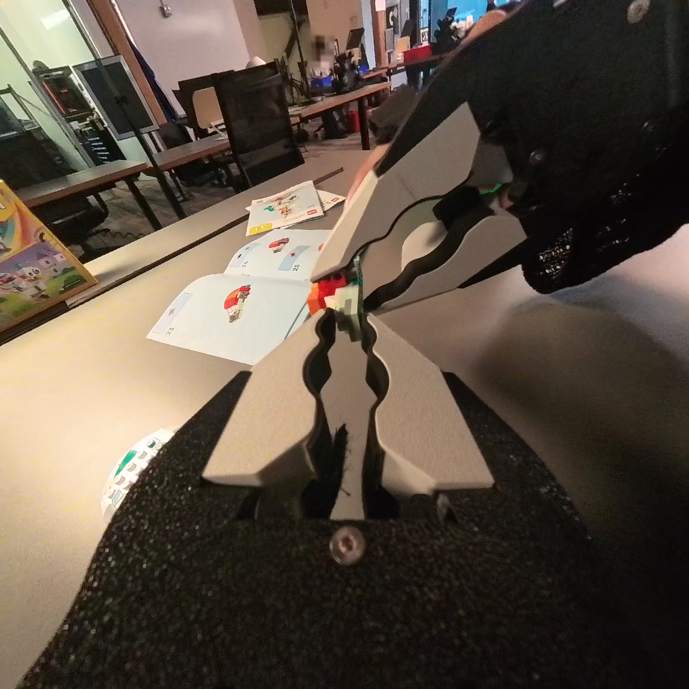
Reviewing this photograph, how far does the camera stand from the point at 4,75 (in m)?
3.727

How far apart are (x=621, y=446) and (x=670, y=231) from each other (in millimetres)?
130

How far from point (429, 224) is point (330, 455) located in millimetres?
160

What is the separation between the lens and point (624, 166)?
122mm

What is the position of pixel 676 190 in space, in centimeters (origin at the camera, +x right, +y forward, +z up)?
(17.0, 14.8, 7.9)

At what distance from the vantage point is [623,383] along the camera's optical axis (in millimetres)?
172

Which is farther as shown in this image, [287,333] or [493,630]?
[287,333]

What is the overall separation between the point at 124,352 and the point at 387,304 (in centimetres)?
28.1

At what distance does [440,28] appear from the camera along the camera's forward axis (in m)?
3.278

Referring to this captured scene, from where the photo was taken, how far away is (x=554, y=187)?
127 millimetres

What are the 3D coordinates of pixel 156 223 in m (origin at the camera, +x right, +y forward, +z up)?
(-1.455, 2.244, 0.940)

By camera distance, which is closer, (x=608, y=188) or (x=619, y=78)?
(x=619, y=78)

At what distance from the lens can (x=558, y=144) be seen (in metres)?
0.116

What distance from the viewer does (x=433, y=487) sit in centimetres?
6.3

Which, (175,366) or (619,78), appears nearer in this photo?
(619,78)

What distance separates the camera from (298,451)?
0.069 metres

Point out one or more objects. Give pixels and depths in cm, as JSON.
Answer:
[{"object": "small lego build", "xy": [341, 298], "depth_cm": 15.0}, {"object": "table", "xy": [93, 391], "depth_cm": 25.9}]

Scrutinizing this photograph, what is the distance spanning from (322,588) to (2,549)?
251mm
